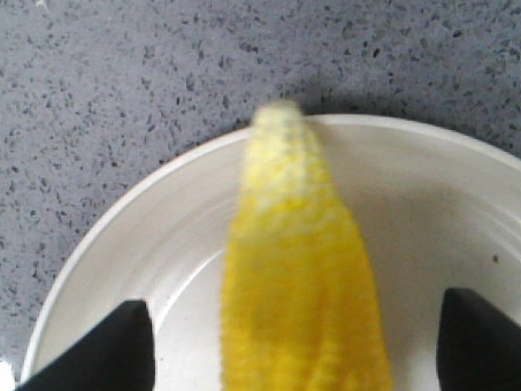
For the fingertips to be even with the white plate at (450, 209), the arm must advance 2 inches.
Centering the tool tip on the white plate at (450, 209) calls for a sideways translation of 2 inches right.
